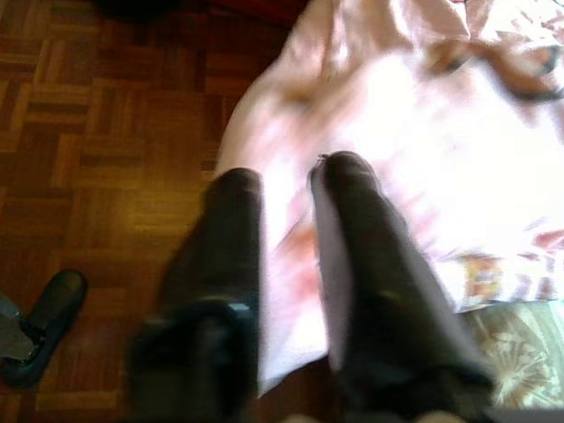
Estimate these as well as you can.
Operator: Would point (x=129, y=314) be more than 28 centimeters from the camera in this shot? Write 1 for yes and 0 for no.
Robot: 1
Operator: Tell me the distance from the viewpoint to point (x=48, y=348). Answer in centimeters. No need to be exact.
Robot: 62 centimeters
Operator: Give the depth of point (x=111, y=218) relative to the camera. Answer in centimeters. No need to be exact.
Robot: 74 centimeters
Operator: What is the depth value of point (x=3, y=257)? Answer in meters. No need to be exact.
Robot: 0.69 meters
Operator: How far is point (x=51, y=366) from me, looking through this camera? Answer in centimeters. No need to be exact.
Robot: 64 centimeters
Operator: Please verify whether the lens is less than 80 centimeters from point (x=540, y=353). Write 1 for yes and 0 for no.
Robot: 1
